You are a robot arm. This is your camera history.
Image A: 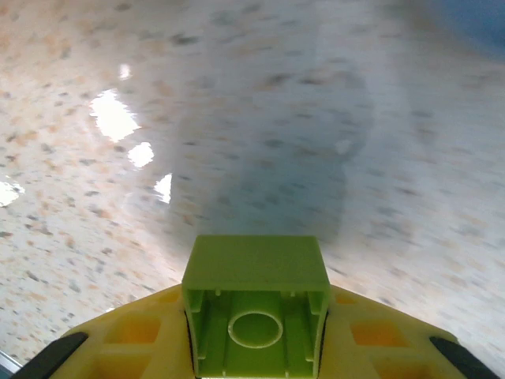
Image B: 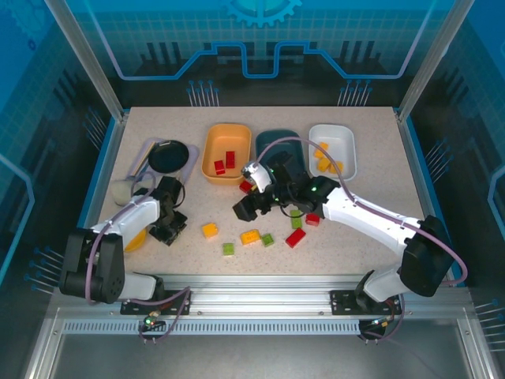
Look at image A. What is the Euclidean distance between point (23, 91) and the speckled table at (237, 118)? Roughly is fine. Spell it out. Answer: six centimetres
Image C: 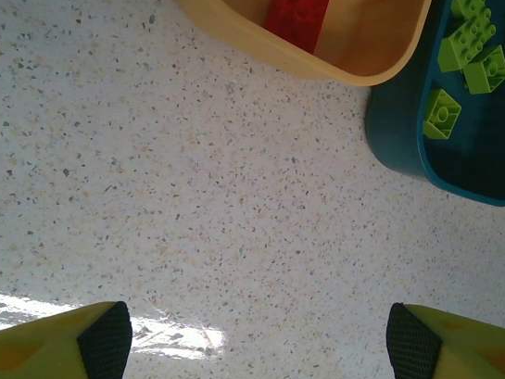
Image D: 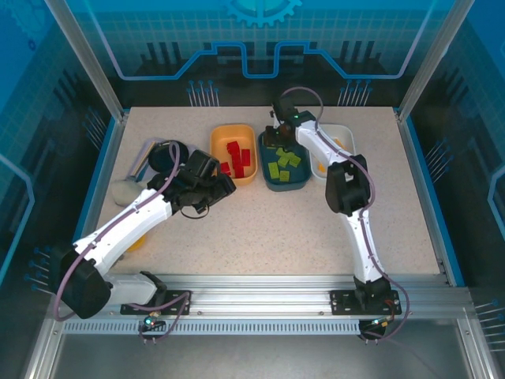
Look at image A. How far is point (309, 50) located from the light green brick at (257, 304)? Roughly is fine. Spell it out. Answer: seven centimetres
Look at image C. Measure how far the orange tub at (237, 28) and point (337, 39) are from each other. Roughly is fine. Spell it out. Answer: twelve centimetres
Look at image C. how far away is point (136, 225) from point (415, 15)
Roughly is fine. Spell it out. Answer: twenty-two centimetres
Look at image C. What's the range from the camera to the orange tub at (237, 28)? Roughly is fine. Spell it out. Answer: eighteen centimetres
